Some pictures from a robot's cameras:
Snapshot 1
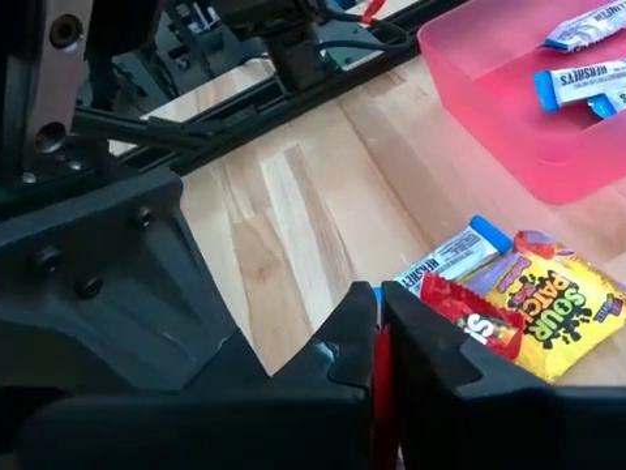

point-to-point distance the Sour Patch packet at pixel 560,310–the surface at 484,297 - 4 centimeters
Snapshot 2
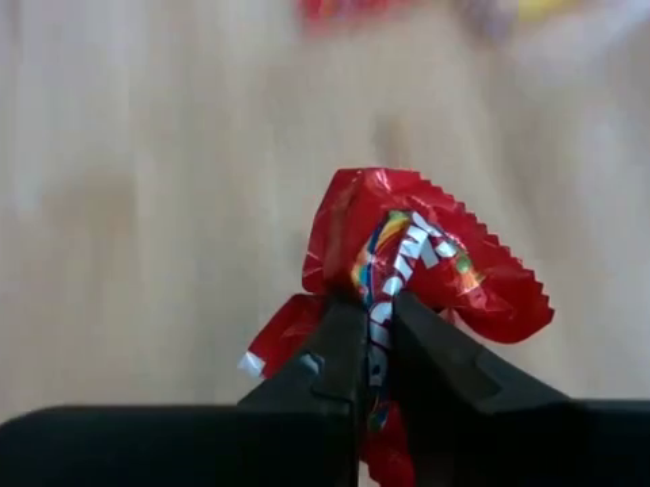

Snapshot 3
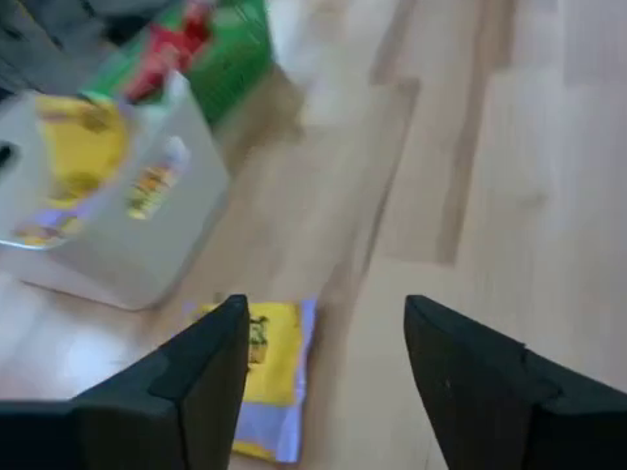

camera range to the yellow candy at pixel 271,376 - 19 centimeters
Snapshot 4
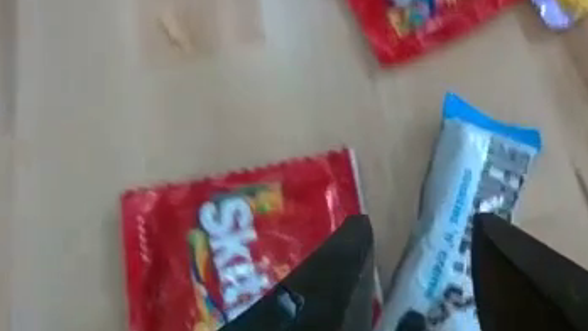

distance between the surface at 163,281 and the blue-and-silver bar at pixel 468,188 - 9 centimeters
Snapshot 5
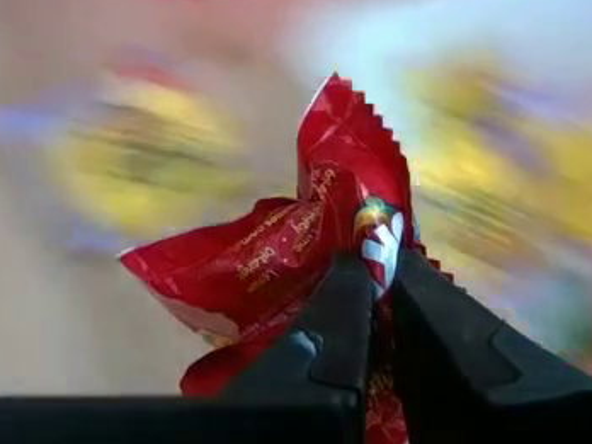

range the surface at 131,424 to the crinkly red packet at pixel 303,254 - 8 centimeters
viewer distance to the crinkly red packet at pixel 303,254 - 11 centimeters
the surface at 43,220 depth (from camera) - 24 centimeters
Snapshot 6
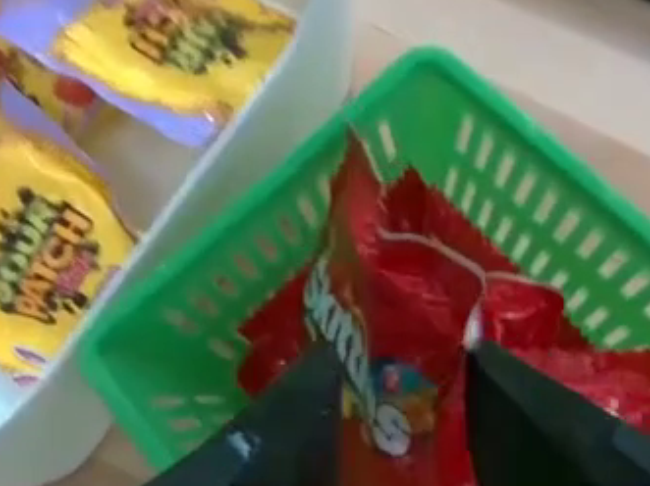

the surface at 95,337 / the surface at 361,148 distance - 7 centimeters
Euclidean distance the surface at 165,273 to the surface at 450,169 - 8 centimeters
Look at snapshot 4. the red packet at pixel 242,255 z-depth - 16 centimeters
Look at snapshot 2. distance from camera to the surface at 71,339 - 14 centimeters
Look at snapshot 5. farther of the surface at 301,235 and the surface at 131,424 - the surface at 301,235
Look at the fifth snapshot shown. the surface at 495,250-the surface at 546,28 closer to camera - the surface at 495,250
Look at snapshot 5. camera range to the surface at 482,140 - 27 centimeters
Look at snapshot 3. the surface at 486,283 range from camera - 20 centimeters
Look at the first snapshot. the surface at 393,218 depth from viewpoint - 32 centimeters
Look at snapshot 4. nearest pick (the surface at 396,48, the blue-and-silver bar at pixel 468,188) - the blue-and-silver bar at pixel 468,188
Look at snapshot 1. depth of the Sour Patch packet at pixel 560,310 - 21 centimeters
